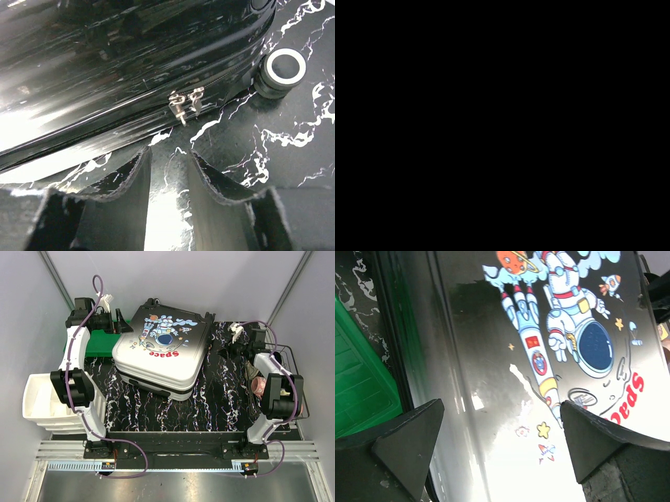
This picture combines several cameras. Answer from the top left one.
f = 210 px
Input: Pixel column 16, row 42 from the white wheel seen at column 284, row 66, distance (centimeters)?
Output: 26.7 centimeters
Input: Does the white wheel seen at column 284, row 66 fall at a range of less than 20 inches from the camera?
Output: Yes
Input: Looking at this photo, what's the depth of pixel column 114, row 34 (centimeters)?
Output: 11.1 centimeters
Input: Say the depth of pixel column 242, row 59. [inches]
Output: 6.8 inches
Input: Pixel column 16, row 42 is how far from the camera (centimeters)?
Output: 9.7 centimeters
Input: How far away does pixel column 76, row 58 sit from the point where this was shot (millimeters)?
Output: 115 millimeters
